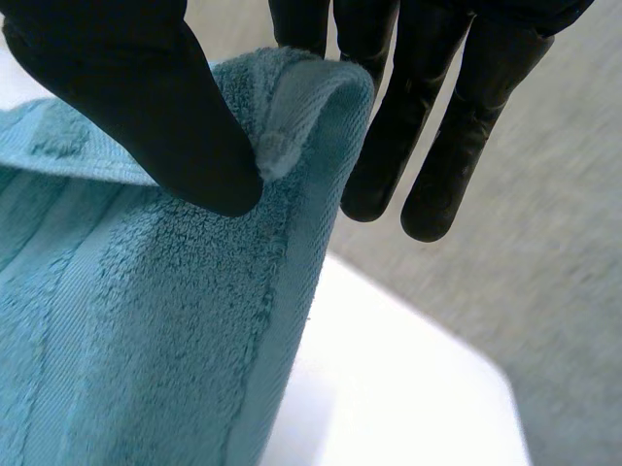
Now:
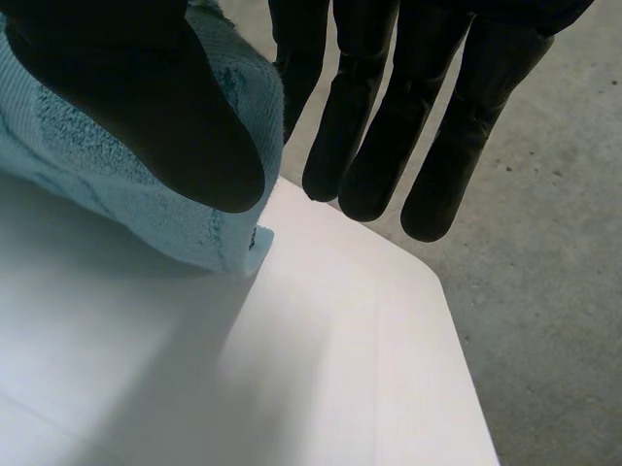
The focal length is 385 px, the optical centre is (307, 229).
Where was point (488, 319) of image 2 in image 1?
[556, 447]
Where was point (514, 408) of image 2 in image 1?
out of view
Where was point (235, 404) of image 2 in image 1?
out of view
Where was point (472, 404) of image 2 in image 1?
out of view
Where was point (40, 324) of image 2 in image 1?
out of view
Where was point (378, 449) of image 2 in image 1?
out of view
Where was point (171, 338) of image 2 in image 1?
out of view
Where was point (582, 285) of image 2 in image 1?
out of view
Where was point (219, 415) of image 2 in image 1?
out of view
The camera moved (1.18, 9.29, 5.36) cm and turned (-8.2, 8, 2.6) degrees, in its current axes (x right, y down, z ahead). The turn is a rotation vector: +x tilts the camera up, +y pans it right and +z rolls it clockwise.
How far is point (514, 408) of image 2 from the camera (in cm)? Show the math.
In image 1: out of view, so can't triangulate
Depth by eye ~ 77.1 cm
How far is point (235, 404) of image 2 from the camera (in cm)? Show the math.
In image 1: out of view, so can't triangulate
Depth by eye ~ 24.0 cm
